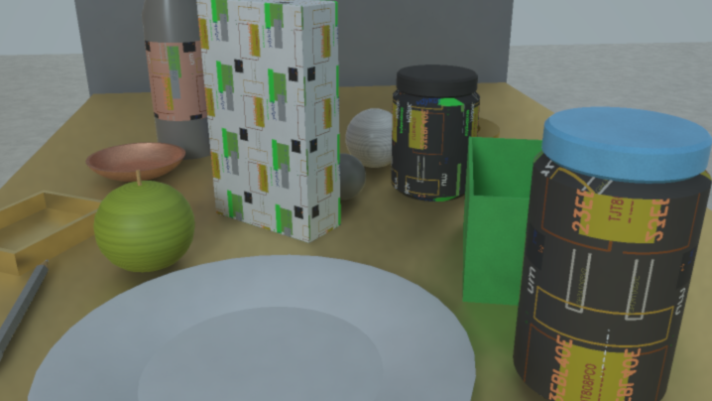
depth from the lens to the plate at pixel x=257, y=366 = 34.5 centimetres.
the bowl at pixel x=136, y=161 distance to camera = 65.1 centimetres.
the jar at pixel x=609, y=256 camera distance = 27.5 centimetres.
